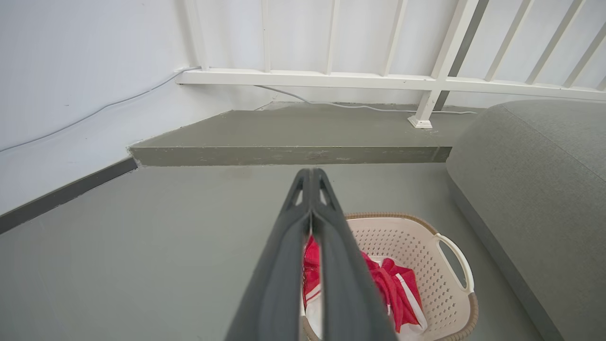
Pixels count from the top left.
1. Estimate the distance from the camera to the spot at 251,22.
80.2 centimeters
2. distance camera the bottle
can't see any bottle
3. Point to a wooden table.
not in the image
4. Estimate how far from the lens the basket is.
47.0 centimeters
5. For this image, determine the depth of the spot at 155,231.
57.2 centimeters
